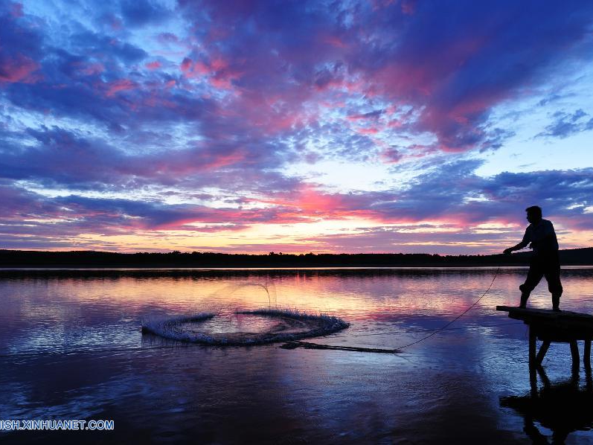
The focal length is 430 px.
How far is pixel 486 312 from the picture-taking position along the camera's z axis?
73.2 feet

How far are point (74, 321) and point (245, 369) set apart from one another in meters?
11.4

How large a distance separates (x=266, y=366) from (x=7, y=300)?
75.4 feet

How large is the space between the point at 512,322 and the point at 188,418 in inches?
634

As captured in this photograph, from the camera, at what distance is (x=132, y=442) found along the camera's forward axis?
661 cm

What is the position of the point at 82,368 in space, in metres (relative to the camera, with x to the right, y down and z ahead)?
(-5.49, 3.76, 11.04)

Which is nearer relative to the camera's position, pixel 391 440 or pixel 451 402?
pixel 391 440

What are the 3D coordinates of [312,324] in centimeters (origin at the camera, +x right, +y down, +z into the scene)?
(66, 434, 1837)

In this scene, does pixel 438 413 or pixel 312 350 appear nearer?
pixel 438 413

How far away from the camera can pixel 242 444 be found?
21.4 ft

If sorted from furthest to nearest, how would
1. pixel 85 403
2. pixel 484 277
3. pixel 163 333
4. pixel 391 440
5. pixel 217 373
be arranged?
pixel 484 277 > pixel 163 333 > pixel 217 373 > pixel 85 403 > pixel 391 440

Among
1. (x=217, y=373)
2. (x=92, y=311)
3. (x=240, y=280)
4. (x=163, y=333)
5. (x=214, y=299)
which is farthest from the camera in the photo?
(x=240, y=280)

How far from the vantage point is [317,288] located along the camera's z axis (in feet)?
126

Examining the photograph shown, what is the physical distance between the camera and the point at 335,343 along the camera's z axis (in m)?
14.3

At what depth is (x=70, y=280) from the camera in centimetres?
4880

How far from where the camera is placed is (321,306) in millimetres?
24390

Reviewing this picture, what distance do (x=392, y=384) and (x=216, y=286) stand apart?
105ft

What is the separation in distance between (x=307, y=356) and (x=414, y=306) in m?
14.2

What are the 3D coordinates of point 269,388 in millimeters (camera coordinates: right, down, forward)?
(-581, 3611, 9339)

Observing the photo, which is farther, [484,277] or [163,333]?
[484,277]

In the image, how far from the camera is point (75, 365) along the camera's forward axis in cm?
1143

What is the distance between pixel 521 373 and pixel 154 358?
31.8 ft

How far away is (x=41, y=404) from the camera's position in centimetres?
836
